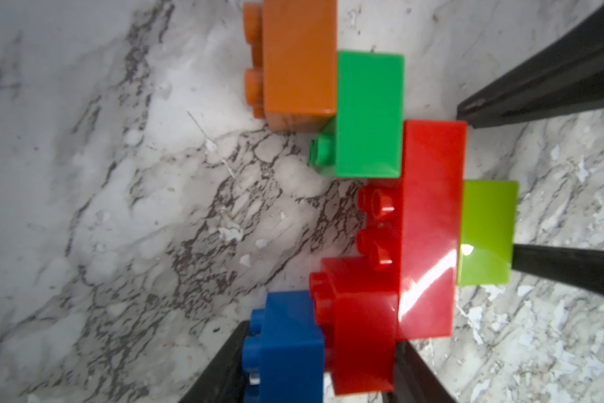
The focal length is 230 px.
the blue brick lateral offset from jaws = 8 mm left
